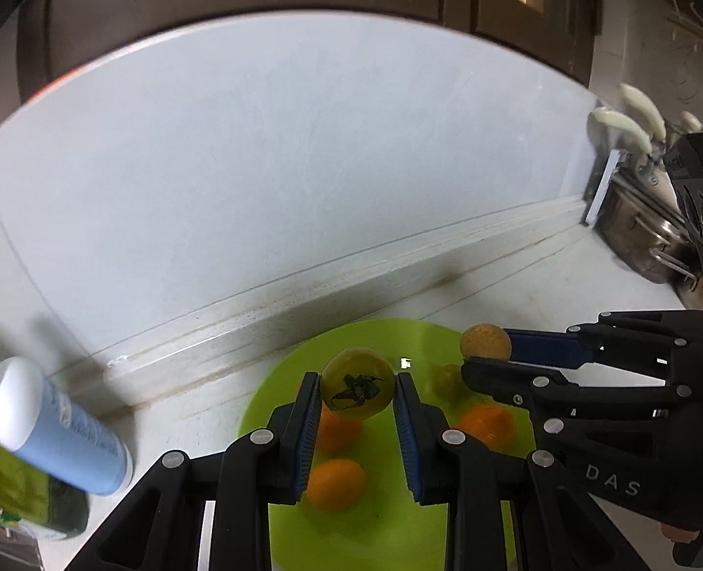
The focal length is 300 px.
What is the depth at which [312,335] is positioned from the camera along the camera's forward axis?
266 millimetres

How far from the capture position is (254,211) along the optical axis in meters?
0.185

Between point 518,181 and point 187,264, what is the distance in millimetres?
348

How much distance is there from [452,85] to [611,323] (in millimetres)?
198

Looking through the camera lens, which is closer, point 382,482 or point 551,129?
point 382,482

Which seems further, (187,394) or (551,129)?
(551,129)

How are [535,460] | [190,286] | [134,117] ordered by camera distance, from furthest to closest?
[190,286] > [134,117] > [535,460]

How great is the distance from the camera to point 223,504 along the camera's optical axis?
0.048m

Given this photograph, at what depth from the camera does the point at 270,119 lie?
0.152 meters

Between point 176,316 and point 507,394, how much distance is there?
0.720ft

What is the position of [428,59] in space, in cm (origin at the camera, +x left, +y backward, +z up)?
(-5.3, -16.4, 16.2)

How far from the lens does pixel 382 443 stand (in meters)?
0.190

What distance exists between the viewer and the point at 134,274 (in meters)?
0.162

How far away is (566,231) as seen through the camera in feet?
1.372

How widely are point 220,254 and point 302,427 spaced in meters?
0.147

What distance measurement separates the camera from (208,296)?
205 mm

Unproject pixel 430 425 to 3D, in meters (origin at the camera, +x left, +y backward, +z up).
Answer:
(-0.024, -0.083, -0.043)

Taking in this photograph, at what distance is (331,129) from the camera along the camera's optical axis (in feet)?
0.570

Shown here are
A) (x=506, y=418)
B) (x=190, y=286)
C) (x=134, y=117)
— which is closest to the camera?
(x=134, y=117)

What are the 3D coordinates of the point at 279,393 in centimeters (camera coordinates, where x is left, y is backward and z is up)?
(5.3, -20.4, -7.8)

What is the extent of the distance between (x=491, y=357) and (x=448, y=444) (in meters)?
0.080

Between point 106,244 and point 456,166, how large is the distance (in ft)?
0.912

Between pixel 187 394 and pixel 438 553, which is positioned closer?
pixel 438 553
